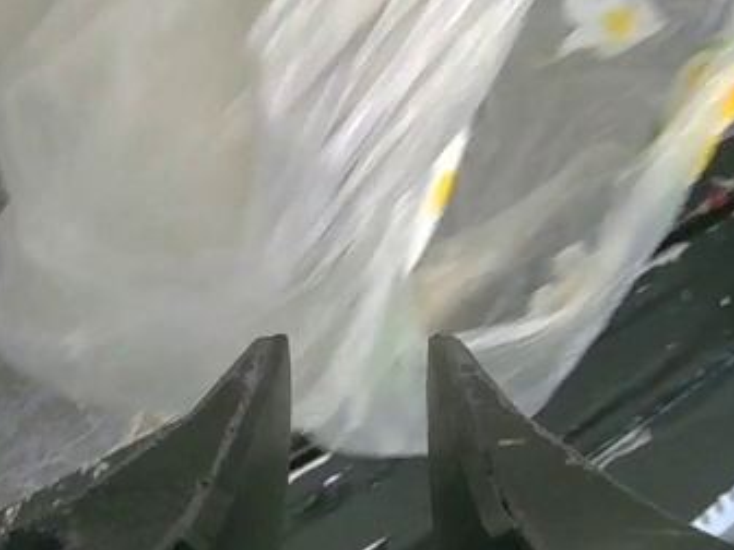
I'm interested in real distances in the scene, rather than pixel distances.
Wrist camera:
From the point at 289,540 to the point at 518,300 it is 13.3 centimetres.
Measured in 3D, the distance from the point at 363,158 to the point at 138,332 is 6.2 centimetres.
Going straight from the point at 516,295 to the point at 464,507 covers 17.1 centimetres.
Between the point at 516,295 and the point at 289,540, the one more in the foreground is the point at 516,295.
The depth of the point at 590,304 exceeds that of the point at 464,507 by 17.1 centimetres.
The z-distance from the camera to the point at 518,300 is 25.8 centimetres.
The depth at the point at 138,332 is 19.8 centimetres.
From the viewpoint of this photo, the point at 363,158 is 17.5 centimetres away.
